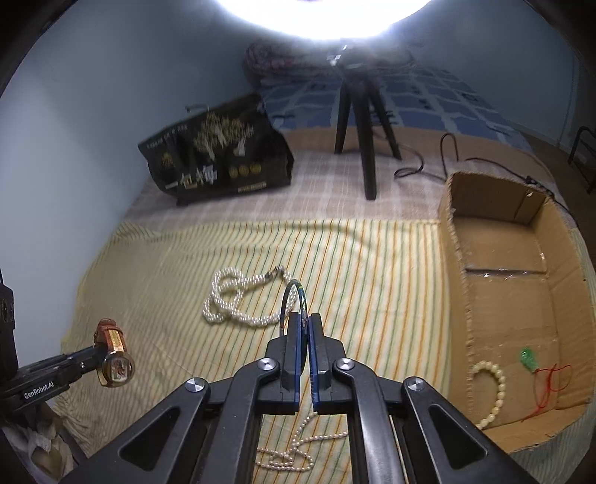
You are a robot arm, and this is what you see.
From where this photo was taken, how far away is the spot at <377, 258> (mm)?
232 millimetres
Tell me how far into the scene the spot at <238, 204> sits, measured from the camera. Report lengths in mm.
340 millimetres
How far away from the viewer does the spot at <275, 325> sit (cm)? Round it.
22 centimetres
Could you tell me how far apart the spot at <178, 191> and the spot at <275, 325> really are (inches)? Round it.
12 inches
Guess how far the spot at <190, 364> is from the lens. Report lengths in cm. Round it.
21 centimetres
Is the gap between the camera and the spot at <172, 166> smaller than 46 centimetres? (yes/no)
Yes
